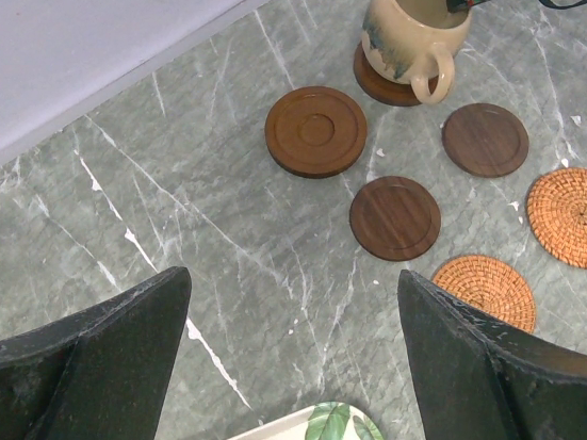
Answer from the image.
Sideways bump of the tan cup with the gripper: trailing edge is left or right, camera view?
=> left
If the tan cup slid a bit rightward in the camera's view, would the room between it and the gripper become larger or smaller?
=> larger
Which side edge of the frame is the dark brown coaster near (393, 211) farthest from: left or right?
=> left
